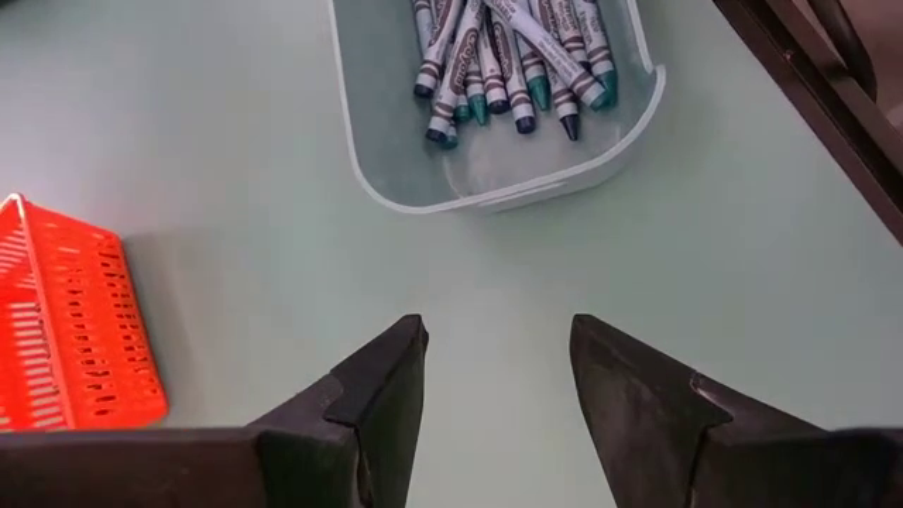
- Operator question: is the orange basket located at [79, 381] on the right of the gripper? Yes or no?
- no
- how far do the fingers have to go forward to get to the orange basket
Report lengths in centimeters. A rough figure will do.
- 9 cm
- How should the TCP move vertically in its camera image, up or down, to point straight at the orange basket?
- down
